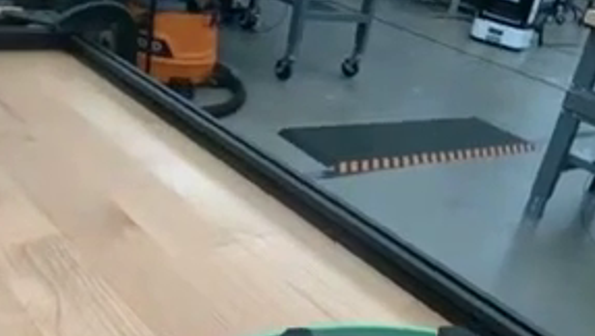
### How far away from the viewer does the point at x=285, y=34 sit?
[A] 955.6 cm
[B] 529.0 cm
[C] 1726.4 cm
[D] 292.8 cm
B

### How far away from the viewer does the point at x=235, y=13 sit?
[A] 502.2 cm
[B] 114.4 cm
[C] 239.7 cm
A

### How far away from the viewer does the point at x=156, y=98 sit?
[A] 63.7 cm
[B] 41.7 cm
A

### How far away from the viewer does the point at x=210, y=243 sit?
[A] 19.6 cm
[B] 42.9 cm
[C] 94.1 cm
B

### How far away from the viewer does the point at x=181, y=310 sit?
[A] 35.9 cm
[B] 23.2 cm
A

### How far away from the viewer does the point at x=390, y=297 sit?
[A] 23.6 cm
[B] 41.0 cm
B

